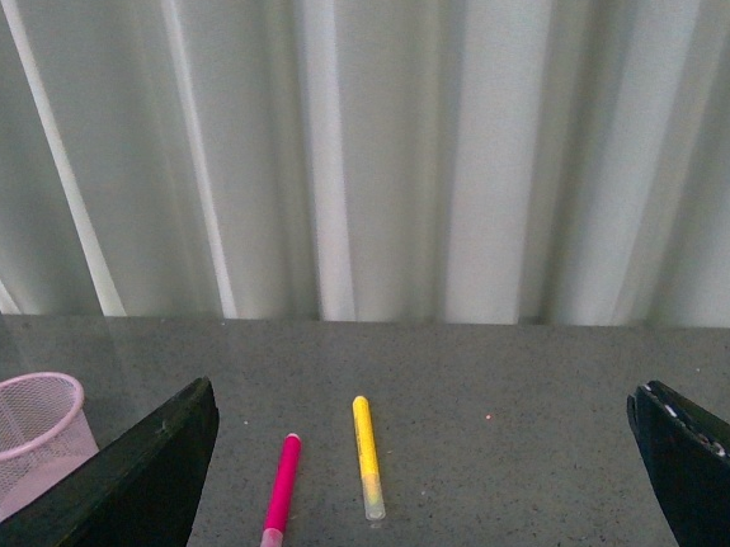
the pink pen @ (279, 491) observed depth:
0.411 m.
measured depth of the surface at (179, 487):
0.084 m.
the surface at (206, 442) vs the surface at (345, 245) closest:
The surface at (206, 442).
